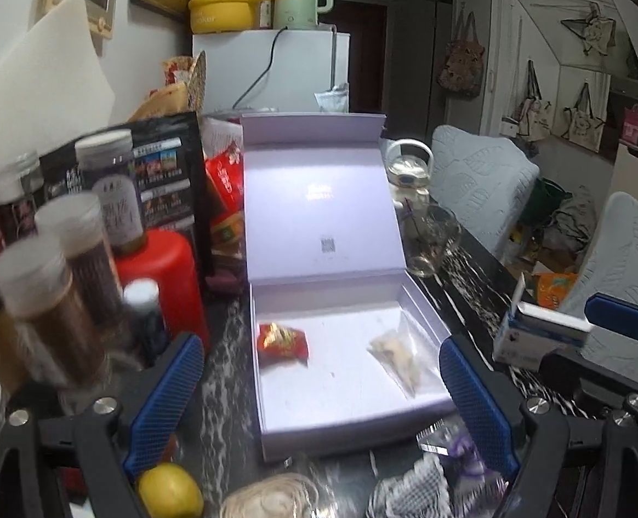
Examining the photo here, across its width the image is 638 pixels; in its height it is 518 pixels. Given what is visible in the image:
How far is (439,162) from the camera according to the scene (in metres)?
0.921

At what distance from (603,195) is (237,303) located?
2.234m

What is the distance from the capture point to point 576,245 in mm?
1597

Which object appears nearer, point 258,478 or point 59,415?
point 59,415

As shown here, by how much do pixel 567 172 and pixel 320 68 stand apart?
6.428ft

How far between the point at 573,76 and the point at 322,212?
2494mm

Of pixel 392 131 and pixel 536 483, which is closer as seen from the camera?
pixel 536 483

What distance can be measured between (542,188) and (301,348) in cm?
210.2

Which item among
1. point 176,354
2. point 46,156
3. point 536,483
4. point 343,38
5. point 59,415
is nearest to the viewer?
point 536,483

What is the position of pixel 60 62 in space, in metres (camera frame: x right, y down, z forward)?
(-0.367, -0.273, 0.307)

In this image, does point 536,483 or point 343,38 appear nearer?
point 536,483

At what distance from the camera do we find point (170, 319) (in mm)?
318

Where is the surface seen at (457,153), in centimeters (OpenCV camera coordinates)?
(39.6, -29.9, 86.9)

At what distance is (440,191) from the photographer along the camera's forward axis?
2.984 ft

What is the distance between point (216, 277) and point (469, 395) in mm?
440

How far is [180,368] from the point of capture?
0.307 feet

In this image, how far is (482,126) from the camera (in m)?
1.811

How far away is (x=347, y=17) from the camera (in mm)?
3089

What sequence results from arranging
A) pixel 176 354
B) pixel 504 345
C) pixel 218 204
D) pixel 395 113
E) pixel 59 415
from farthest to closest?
pixel 395 113
pixel 218 204
pixel 504 345
pixel 59 415
pixel 176 354

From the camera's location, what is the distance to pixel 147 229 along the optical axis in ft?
1.224

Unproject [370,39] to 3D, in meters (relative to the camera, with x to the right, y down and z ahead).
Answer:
(0.600, -2.513, 3.233)

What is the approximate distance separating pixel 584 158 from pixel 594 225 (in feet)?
1.659

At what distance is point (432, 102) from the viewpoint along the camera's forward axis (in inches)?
109.93
